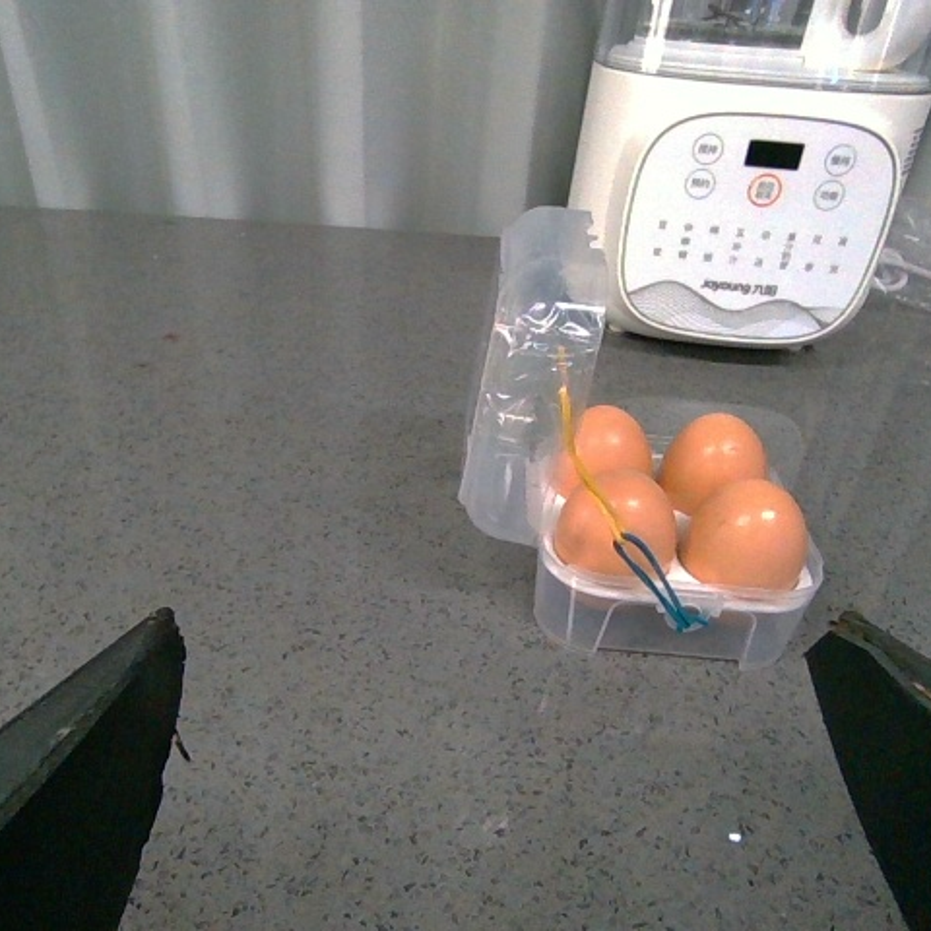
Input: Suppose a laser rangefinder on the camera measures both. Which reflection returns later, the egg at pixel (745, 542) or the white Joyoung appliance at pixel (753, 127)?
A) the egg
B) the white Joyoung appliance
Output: B)
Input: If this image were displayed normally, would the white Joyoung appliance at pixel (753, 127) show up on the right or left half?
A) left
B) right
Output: B)
